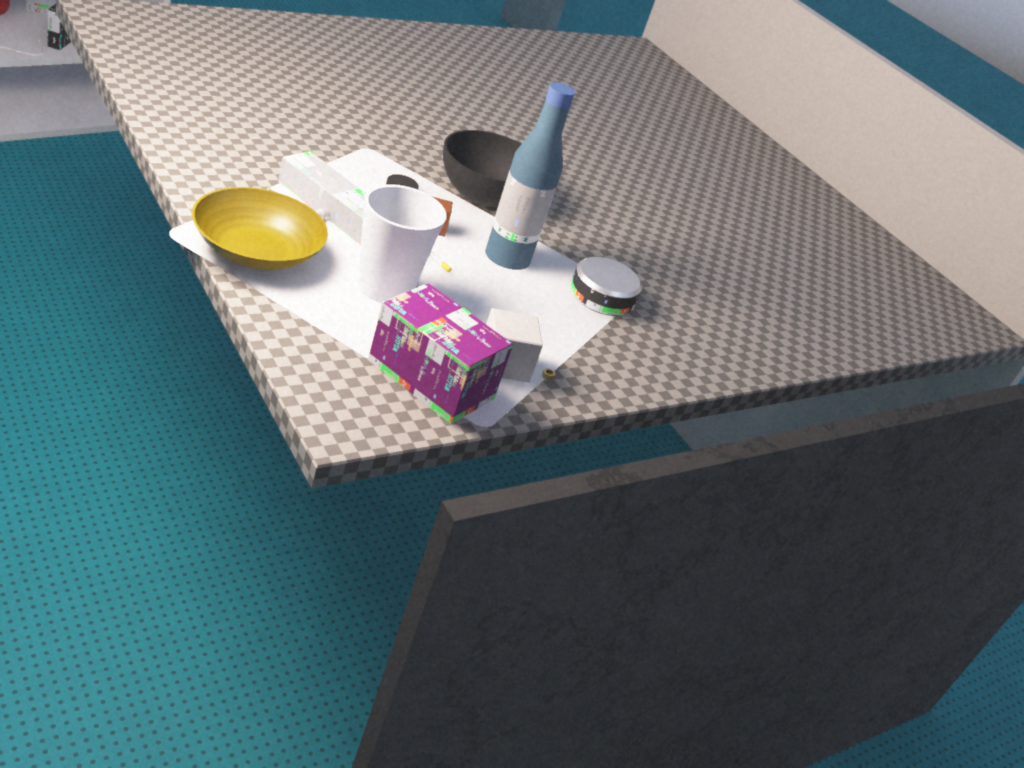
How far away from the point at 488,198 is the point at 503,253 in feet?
0.38

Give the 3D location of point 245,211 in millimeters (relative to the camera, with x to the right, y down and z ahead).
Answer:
(-309, -200, 1266)

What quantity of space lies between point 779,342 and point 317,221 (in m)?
0.60

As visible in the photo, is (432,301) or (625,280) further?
(625,280)

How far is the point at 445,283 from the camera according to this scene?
1.29m

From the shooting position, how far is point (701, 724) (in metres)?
1.32

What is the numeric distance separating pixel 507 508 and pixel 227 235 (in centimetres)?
60.3

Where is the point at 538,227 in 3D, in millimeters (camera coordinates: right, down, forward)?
(32, -191, 1336)

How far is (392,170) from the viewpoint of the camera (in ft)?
4.85

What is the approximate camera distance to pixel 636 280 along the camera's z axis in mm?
1357

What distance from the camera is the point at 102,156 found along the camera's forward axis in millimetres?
2494

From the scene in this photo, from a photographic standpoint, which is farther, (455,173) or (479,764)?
(455,173)

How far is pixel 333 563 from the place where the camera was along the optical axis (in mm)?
1747

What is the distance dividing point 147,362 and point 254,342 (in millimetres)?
973

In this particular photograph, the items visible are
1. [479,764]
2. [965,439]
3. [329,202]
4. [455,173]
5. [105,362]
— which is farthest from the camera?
[105,362]

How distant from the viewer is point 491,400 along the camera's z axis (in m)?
1.14

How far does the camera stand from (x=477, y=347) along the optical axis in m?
1.08
